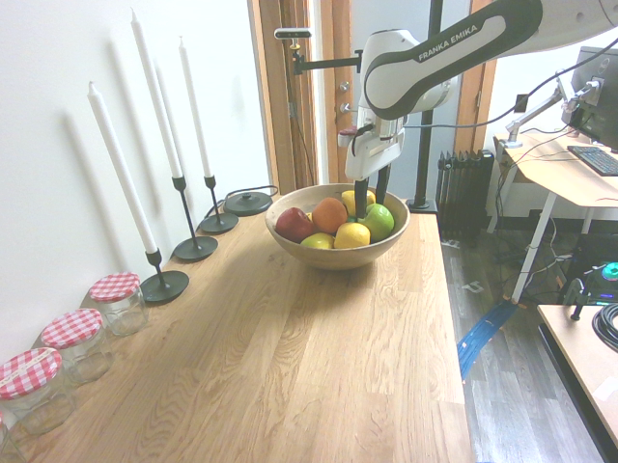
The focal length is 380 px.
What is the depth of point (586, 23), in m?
0.441
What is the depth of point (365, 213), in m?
0.791
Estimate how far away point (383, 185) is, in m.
0.840
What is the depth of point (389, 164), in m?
0.827
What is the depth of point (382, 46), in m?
0.646
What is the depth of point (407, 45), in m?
0.636
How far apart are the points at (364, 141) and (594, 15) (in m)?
0.350
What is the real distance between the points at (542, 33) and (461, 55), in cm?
9.1
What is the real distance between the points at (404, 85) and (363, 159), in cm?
17.0
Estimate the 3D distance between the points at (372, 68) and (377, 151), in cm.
19.2
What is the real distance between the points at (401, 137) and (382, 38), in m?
0.226
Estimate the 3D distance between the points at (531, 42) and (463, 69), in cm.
7.9
